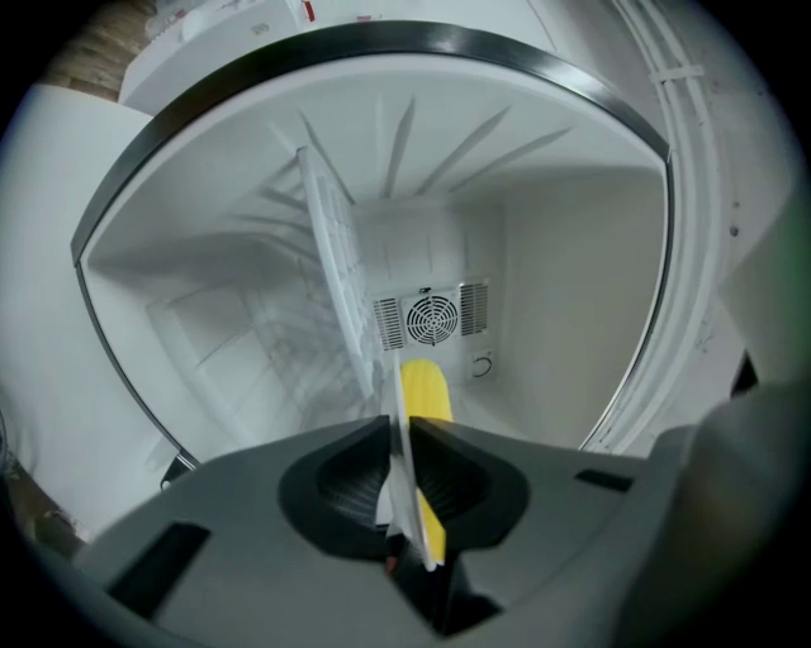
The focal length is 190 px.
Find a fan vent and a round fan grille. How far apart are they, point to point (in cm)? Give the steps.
Fan vent: pixel (474, 294), depth ≈ 29.1 cm
Round fan grille: pixel (432, 320), depth ≈ 29.3 cm
Offset in the image plane ≈ 8.0 cm
Depth offset = 29.3 - 29.1 = 0.2 cm
Distance = √(offset in the image plane² + depth offset²) = √(8.0² + 0.2²) = 8.0 cm
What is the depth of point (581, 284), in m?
0.16
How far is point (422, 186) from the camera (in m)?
0.17
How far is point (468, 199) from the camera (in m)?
0.23
